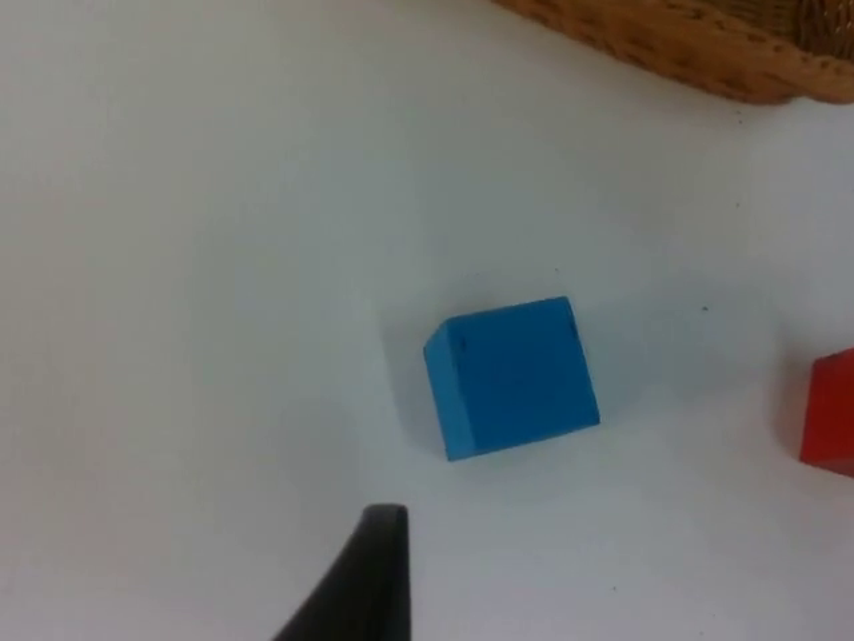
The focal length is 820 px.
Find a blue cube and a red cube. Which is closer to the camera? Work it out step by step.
Blue cube: at (511, 386), depth ≈ 29.2 cm
Red cube: at (829, 433), depth ≈ 34.8 cm
Comparison: 29.2 < 34.8
Answer: blue cube
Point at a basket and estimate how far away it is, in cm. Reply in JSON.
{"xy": [761, 52], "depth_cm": 33.1}
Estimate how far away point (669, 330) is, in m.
0.364
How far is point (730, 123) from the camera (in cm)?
39.7
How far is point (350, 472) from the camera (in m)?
0.323
